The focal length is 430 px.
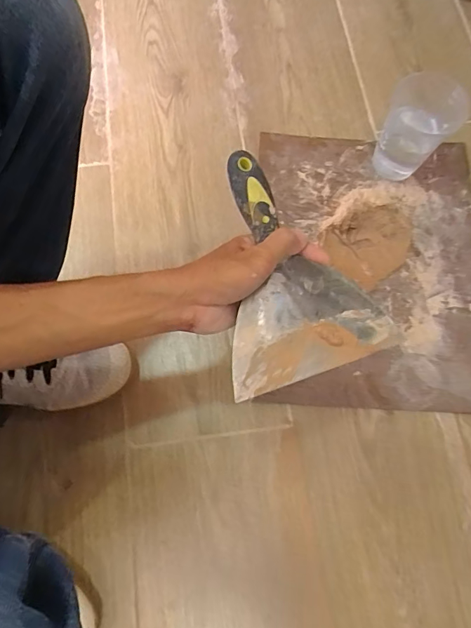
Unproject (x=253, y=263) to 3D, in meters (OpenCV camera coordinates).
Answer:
(0.013, -0.039, 0.334)

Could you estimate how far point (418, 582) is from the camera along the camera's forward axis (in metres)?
0.502

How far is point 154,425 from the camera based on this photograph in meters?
0.535

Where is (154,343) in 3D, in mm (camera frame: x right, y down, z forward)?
(-107, 38, 567)

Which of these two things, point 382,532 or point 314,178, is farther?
point 314,178

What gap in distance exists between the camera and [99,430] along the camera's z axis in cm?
52.8

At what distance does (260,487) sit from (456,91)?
0.550 meters

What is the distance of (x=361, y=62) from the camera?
0.774 m

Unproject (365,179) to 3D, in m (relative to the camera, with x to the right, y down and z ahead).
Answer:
(0.196, -0.203, 0.652)

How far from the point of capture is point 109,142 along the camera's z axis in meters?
0.645

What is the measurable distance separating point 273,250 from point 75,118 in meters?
0.173

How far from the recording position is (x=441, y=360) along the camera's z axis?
57.3 centimetres

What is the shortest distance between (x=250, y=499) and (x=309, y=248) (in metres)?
0.318

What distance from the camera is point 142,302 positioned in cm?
32.1

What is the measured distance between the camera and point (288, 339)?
0.351 metres

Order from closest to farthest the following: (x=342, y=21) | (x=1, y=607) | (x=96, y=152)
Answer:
(x=1, y=607)
(x=96, y=152)
(x=342, y=21)

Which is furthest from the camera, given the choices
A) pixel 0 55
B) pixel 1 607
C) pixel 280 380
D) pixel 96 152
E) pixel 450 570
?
pixel 96 152

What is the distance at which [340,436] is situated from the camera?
1.790ft

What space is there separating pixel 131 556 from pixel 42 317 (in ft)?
1.096

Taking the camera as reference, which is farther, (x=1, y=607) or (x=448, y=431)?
(x=448, y=431)

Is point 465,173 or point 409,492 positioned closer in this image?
point 409,492

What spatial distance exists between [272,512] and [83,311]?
1.139 feet

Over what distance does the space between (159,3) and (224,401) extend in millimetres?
690
